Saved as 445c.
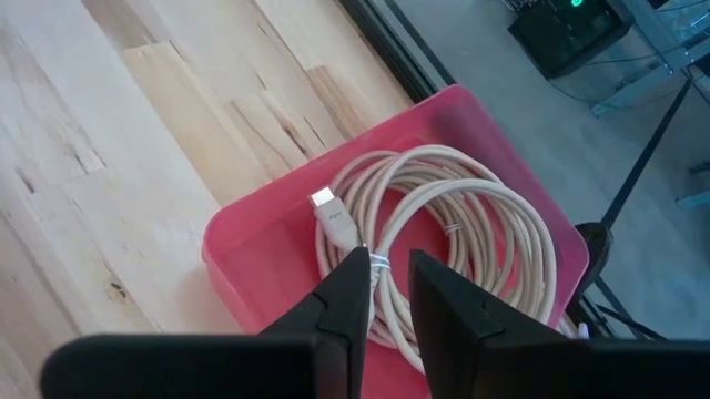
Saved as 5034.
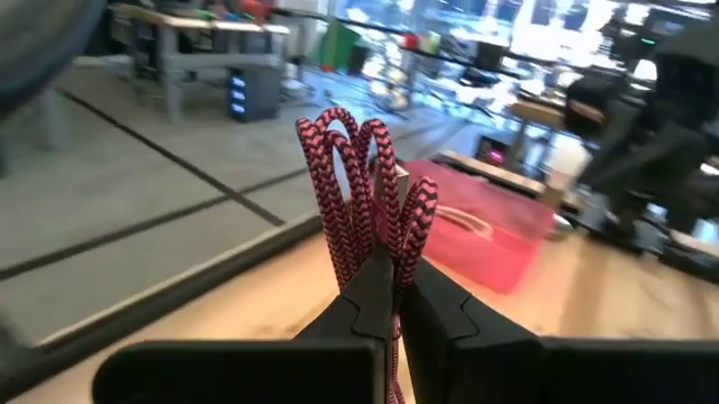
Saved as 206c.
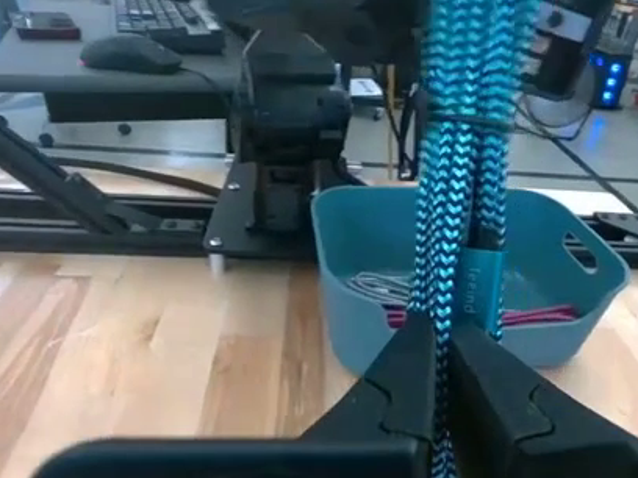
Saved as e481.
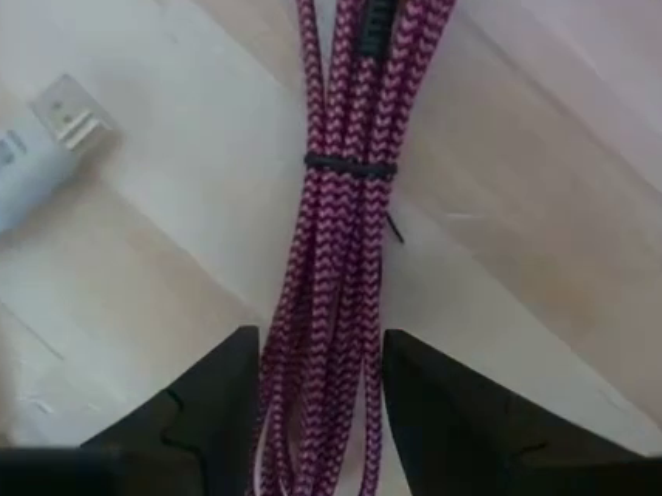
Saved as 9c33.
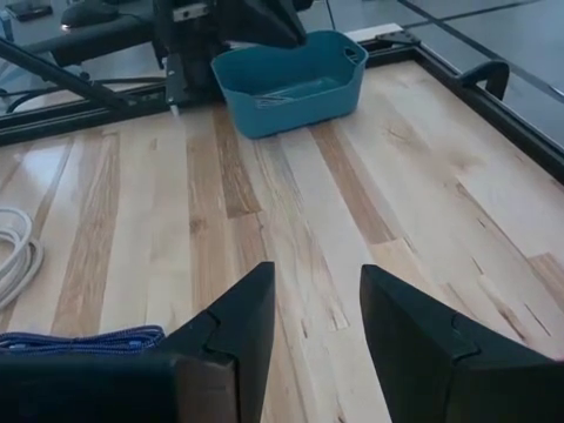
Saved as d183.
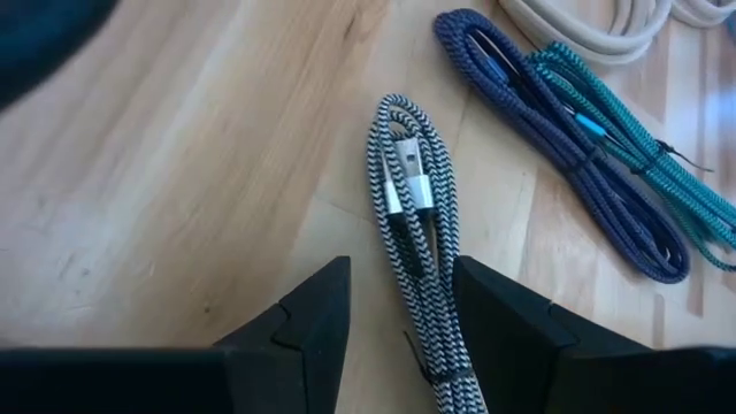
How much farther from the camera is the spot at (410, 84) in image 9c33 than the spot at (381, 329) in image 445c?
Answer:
37.5 cm
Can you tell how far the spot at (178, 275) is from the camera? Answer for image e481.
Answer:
approximately 11.6 cm
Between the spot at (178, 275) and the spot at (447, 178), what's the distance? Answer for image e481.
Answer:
approximately 6.5 cm
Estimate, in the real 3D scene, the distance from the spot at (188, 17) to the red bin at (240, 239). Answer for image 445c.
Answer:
approximately 18.9 cm
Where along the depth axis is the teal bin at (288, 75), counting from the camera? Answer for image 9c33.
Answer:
approximately 61.2 cm
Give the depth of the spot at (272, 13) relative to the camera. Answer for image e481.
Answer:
approximately 10.7 cm
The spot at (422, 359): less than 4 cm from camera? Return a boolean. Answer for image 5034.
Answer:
false
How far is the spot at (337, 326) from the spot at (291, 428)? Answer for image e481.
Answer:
approximately 2.8 cm
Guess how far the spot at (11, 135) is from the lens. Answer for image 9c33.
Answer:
approximately 60.5 cm
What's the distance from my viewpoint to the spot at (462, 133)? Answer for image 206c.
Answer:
approximately 9.4 cm
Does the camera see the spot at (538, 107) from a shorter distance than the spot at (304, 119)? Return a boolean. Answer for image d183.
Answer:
false
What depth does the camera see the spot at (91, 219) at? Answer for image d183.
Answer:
approximately 9.1 cm
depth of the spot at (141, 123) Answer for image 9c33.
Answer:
approximately 60.6 cm
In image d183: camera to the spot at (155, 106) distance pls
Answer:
approximately 10.1 cm
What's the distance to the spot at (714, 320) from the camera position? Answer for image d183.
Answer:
approximately 20.7 cm
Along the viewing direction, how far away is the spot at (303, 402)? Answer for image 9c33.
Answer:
approximately 27.4 cm
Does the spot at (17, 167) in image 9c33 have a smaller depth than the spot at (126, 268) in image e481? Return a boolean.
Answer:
false
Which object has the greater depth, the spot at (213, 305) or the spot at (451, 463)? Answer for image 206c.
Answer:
the spot at (213, 305)
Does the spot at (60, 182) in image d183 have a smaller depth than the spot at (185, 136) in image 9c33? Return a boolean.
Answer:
true
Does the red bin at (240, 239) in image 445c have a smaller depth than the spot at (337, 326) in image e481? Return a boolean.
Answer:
false
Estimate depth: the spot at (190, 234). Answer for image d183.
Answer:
approximately 10.0 cm
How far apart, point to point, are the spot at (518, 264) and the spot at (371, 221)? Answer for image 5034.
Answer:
approximately 38.4 cm
